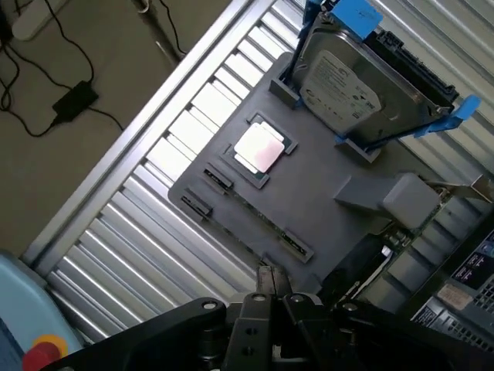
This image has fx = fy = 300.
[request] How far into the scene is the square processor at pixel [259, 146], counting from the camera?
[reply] The depth is 31.7 centimetres.
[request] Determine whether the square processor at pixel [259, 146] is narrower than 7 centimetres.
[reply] yes
